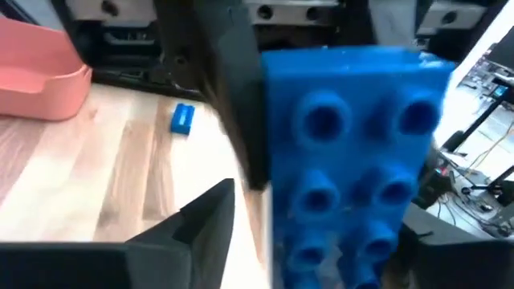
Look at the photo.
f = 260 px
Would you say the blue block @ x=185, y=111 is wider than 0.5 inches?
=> yes
